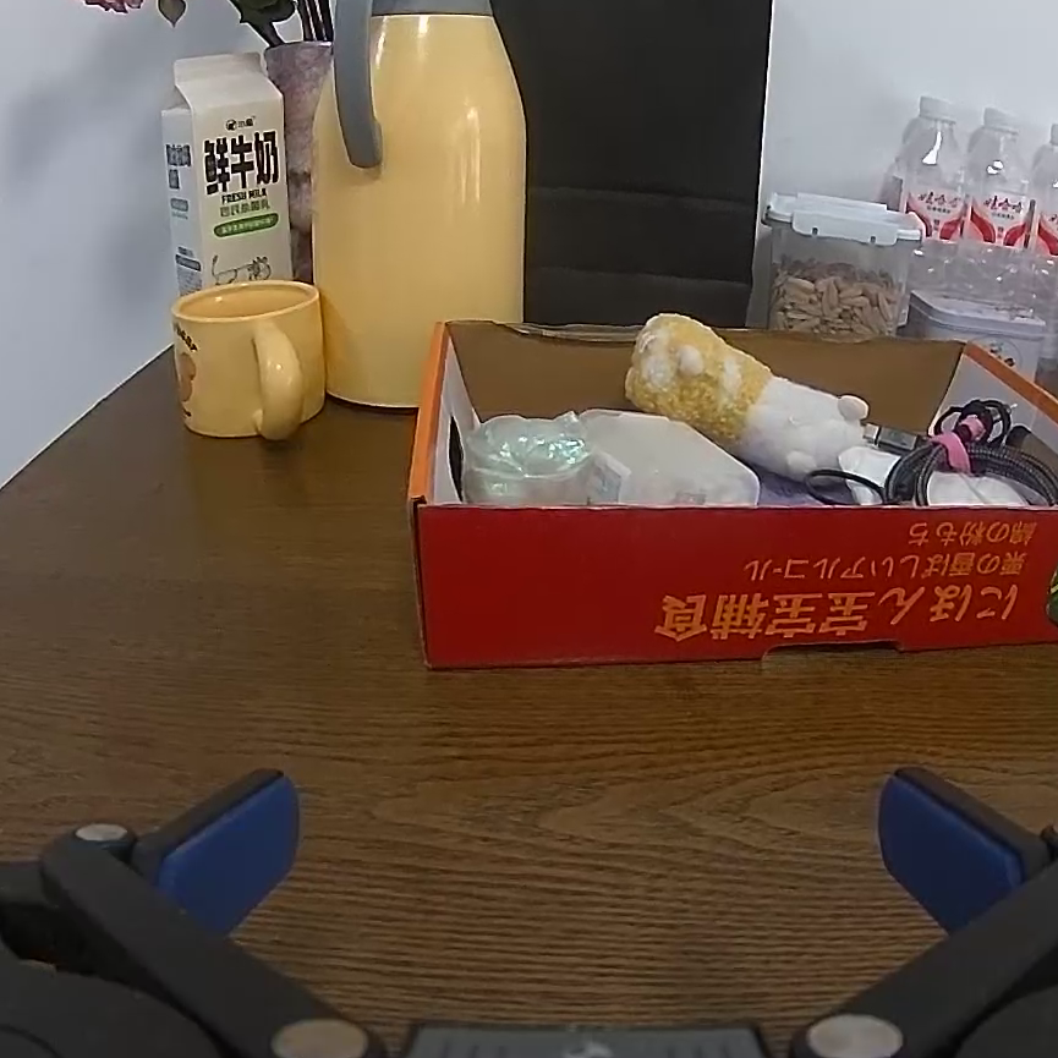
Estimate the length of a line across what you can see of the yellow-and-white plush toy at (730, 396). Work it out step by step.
True size ≈ 11.6 cm
Edges: (633, 350), (842, 449)
Apparent size = √((842 - 633)² + (449 - 350)²) = 231 px
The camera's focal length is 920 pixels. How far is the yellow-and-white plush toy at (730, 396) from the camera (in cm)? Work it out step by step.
Distance = focal length × true size / apparent size = 920 × 11.6 / 231 = 46.2 cm
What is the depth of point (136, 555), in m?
0.406
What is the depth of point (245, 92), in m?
0.554
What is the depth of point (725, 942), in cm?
23.9
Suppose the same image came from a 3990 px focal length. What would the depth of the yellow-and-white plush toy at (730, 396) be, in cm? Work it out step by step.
Distance = focal length × true size / apparent size = 3990 × 11.6 / 231 = 200.4 cm
